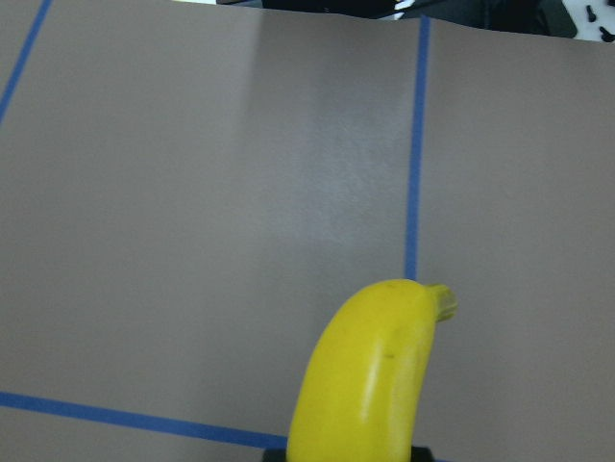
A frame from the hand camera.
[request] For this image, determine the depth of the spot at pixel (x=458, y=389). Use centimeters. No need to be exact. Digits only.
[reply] 33
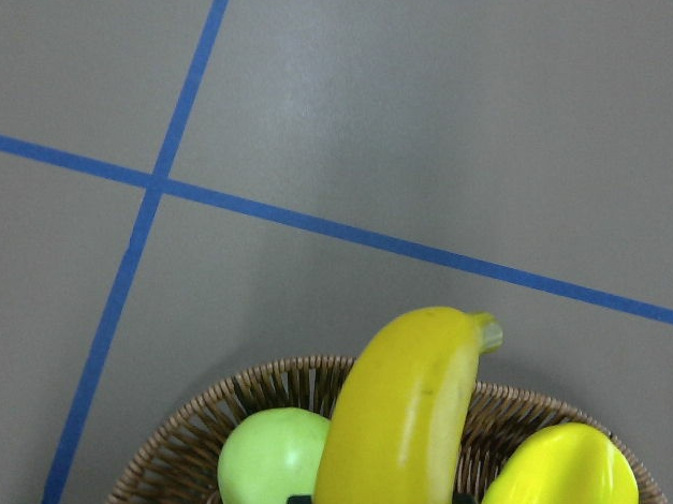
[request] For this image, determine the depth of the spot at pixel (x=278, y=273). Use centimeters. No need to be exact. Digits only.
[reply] 31
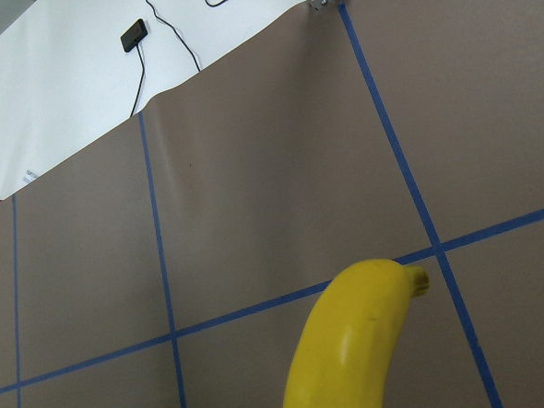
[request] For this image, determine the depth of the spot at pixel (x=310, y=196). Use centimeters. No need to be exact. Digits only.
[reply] 56
